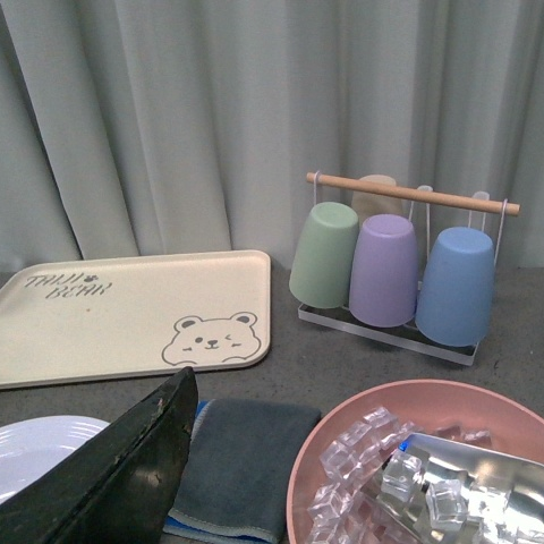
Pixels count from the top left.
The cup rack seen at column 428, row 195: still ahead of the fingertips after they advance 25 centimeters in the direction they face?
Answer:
Yes.
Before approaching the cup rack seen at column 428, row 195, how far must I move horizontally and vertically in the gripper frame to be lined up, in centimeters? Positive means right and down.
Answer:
9.3, 10.2
